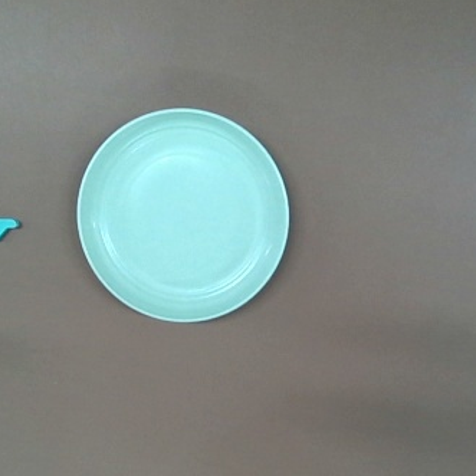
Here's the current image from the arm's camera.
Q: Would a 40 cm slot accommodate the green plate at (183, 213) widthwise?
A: Yes
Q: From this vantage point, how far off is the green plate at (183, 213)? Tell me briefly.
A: Along the camera's viewing axis, the green plate at (183, 213) is 541 mm out.
